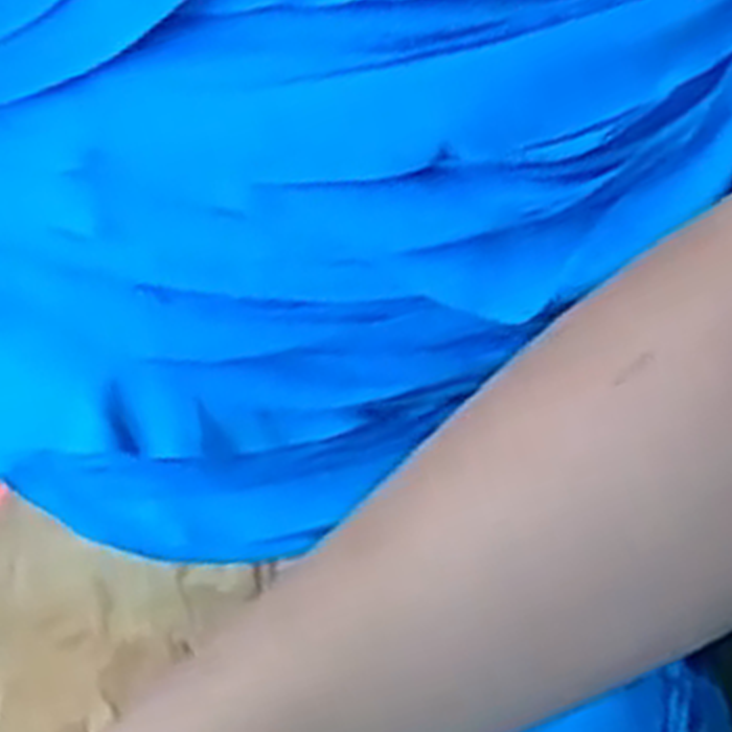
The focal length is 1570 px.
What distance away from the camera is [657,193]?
0.61m

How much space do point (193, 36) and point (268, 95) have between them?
36 mm

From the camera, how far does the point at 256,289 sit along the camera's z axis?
2.057 ft

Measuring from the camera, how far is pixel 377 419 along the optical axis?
26.23 inches

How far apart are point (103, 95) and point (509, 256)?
6.65 inches

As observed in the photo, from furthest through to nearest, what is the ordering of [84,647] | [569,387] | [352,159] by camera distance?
[84,647]
[352,159]
[569,387]

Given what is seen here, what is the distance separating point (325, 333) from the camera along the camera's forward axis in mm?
633

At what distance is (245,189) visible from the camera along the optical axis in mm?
612

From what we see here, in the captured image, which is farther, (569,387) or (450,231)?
(450,231)

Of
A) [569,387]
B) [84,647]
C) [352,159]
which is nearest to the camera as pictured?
[569,387]

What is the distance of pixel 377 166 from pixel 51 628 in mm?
245

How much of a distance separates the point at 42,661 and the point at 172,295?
0.17m

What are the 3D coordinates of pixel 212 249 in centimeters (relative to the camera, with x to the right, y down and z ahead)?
(-6.1, -4.6, 62.7)

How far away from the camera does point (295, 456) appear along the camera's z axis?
0.68 m

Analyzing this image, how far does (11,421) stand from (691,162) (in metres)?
0.29

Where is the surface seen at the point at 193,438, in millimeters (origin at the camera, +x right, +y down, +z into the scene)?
(-72, 30, 652)

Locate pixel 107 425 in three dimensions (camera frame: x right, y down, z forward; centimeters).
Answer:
(-10.7, 2.5, 64.4)

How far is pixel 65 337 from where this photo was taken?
2.133 ft

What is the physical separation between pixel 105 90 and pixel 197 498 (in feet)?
0.61

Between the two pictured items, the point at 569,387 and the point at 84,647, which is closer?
the point at 569,387

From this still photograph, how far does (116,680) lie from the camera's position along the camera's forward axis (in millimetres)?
646

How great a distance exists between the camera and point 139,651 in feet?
2.17
